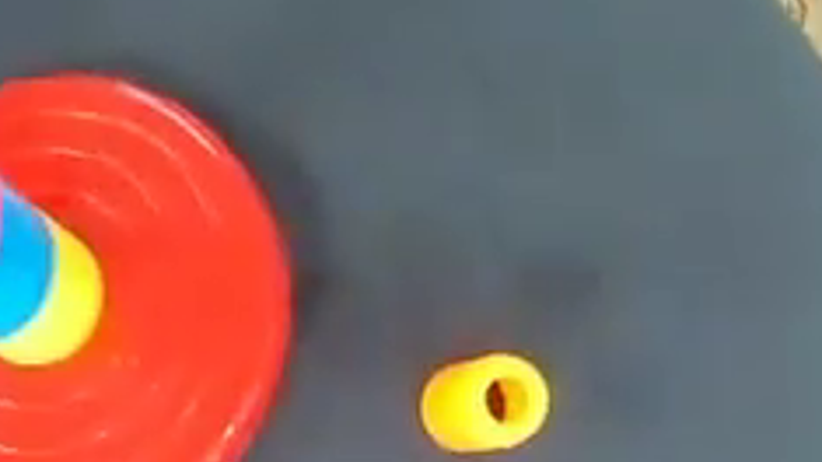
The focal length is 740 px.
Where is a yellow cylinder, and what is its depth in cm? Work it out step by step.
Position in the image: (477, 400)
Edges: (484, 355), (484, 449)
Apparent size = 449 − 355 = 94 px
Physical size ≈ 2.8 cm
Distance from the camera = focal length × physical size / apparent size = 740 × 2.8 / 94 = 22.0 cm
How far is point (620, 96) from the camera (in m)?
0.303
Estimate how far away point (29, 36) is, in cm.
26.5
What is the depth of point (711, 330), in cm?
29.0
